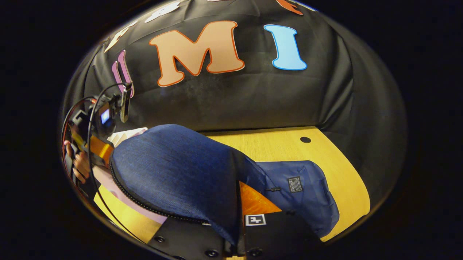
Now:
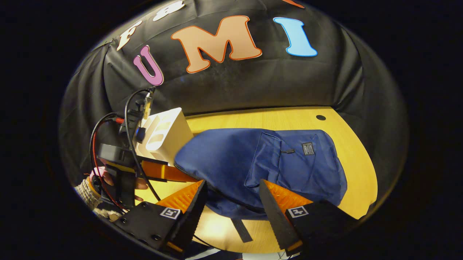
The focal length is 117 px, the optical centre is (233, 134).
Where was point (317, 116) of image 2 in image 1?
[301, 138]
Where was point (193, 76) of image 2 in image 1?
[165, 90]
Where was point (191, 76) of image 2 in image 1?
[163, 90]
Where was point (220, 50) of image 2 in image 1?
[197, 60]
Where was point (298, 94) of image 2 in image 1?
[281, 113]
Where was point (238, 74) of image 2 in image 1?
[215, 90]
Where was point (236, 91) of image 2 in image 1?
[211, 111]
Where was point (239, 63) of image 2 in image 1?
[217, 77]
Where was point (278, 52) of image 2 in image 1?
[263, 65]
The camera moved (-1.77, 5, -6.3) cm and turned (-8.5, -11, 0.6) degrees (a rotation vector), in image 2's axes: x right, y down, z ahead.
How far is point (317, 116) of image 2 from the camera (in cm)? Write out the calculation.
Match in image 1: (301, 138)
Lens distortion: too large to triangulate
Depth by eye ≈ 44.7 cm
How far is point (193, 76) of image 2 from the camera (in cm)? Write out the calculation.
Match in image 1: (165, 90)
Lens distortion: too large to triangulate
Depth by eye ≈ 46.4 cm
